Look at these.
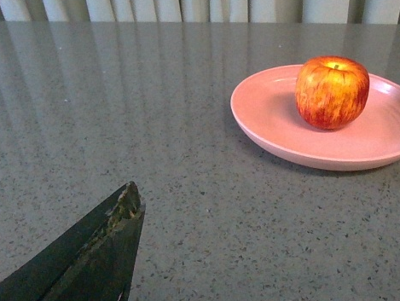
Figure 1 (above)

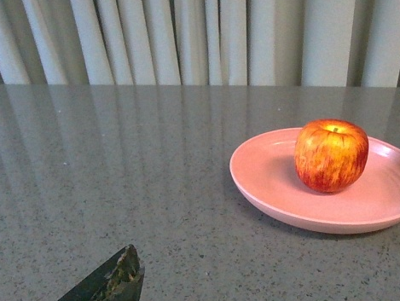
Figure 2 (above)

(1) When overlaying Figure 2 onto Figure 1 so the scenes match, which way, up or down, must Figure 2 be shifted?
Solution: up
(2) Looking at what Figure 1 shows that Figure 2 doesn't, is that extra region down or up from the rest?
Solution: down
